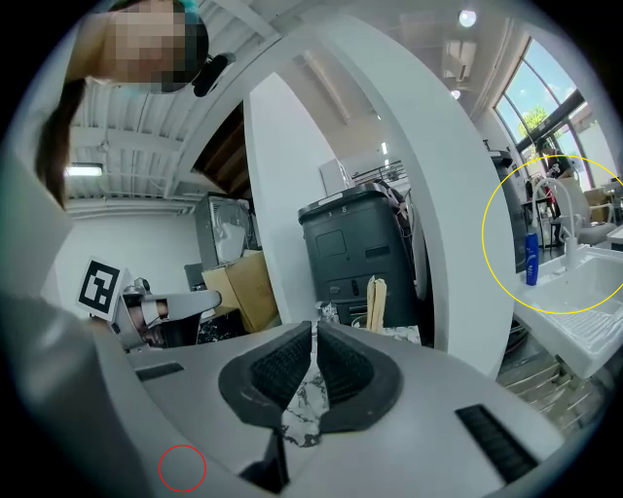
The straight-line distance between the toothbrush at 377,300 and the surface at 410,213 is 864 millimeters.
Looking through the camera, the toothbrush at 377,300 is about 320 millimeters away.
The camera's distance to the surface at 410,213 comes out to 902 millimeters.
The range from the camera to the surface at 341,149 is 5095 millimeters.
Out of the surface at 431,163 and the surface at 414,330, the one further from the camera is the surface at 414,330.
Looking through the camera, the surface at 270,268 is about 902 millimeters away.
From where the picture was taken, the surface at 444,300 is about 335 millimeters away.
